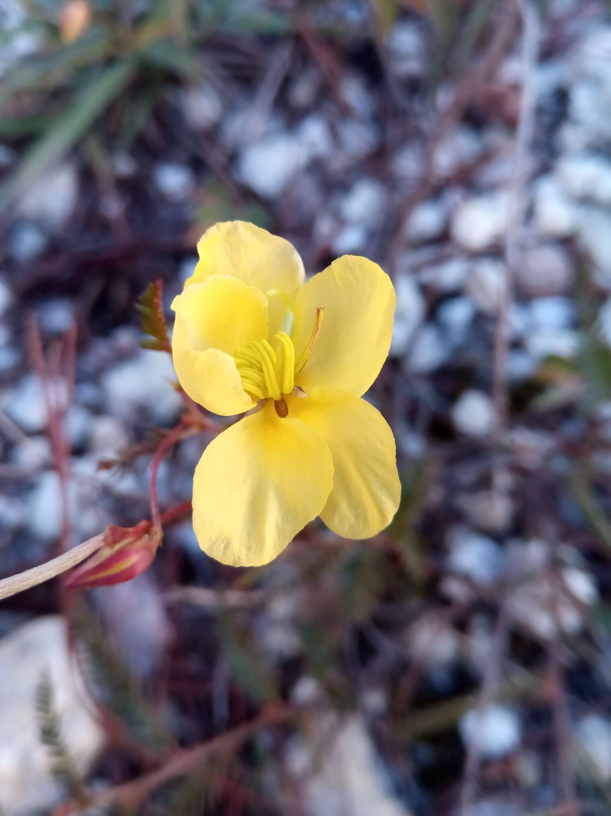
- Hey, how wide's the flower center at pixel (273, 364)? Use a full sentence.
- A grasp on the flower center at pixel (273, 364) requires a jaw opening of about 7mm.
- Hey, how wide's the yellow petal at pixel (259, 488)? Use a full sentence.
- A grasp on the yellow petal at pixel (259, 488) requires a jaw opening of about 13mm.
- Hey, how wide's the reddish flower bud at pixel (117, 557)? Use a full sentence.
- A grasp on the reddish flower bud at pixel (117, 557) requires a jaw opening of about 5mm.
